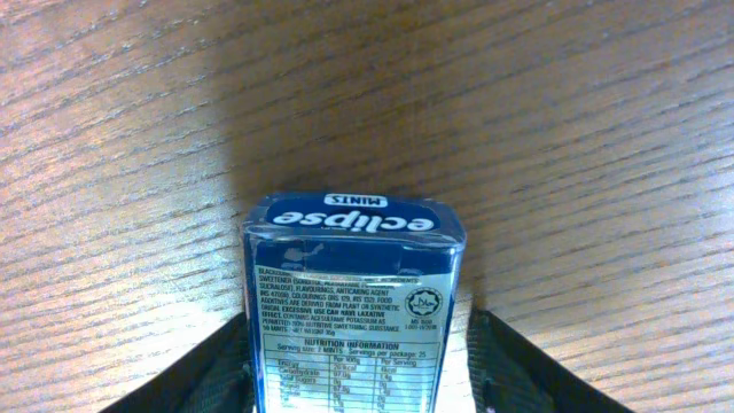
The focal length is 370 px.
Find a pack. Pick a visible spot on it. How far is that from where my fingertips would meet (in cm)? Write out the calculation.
Where the fingertips would meet: at (362, 341), depth: about 9.5 cm
Pack: at (352, 256), depth: about 6.3 cm
Forward = object depth - fingertip depth = 6.3 - 9.5 = -3.2 cm
Right of the fingertips: about -0.2 cm
Down from the fingertips: about -2.6 cm
Straight-line distance = sqrt(forward^2 + right^2 + down^2) = sqrt((-3.2)^2 + (-0.2)^2 + (-2.6)^2) = 4.1 cm
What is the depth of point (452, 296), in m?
0.067
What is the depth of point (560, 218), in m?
0.082
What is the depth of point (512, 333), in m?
0.077
